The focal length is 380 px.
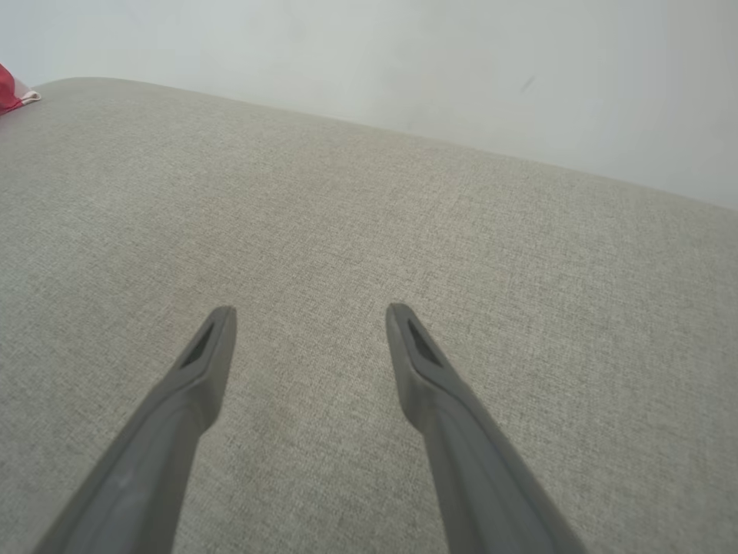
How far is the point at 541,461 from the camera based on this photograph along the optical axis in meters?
0.13

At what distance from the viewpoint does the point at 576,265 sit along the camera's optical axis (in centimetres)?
20.1

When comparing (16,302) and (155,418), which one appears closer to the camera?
(155,418)

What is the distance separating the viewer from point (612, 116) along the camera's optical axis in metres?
0.40

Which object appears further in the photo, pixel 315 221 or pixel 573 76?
pixel 573 76

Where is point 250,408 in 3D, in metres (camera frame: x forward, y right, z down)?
(0.138, -0.045, 0.051)

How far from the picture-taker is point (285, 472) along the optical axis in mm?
123

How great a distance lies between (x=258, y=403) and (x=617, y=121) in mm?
439

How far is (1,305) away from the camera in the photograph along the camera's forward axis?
6.54 inches

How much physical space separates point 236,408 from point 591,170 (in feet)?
1.48

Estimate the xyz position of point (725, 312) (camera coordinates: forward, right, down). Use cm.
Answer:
(18.4, 16.3, 1.7)

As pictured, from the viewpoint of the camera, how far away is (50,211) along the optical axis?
0.710 feet

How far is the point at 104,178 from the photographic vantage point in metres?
0.24

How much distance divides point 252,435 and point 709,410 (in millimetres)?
173

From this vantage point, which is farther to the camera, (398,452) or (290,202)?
(290,202)

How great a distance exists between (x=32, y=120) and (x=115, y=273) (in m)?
0.27

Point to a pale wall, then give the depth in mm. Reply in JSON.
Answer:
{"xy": [369, 61], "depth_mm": 463}

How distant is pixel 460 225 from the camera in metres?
0.22
